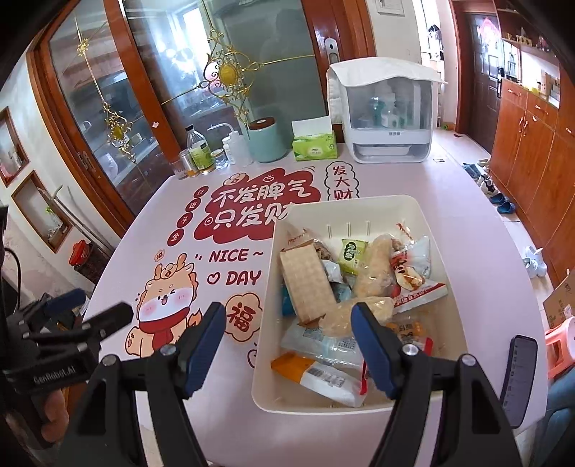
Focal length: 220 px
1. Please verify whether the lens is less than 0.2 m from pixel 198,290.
no
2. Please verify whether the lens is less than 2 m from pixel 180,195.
yes
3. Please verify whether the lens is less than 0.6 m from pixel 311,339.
yes
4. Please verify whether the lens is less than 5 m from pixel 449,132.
yes
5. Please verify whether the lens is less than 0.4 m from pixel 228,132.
no
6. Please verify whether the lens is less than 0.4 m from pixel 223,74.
no
